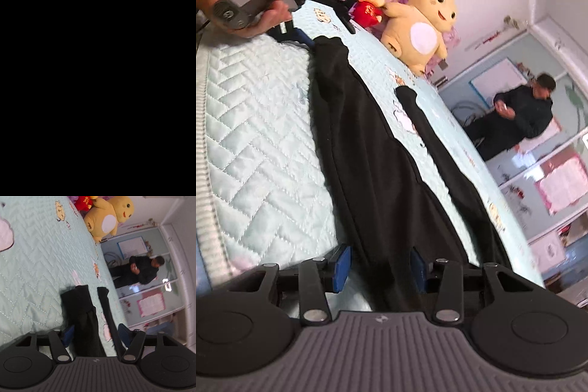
The z-distance from the camera to the bed near column 255, row 157 is 13.2 cm.
From the camera's viewpoint, the farther of the surface at column 420, row 162 and the surface at column 517, row 254 is the surface at column 517, row 254.
The surface at column 419, row 24 lies at roughly 103.5 cm from the camera.
In the real scene, the bed near column 255, row 157 and the surface at column 373, row 41 are separated by 100.2 cm, point to point.
